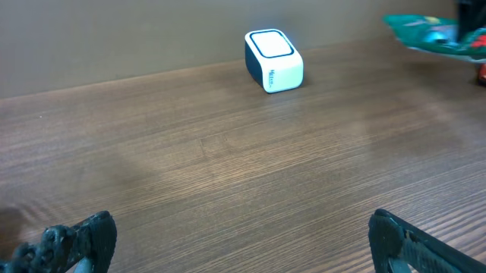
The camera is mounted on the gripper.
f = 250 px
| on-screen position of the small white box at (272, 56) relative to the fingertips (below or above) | above |
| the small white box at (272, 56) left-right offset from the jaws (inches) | 2.1 to the right |
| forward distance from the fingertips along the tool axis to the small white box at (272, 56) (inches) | 16.3 |
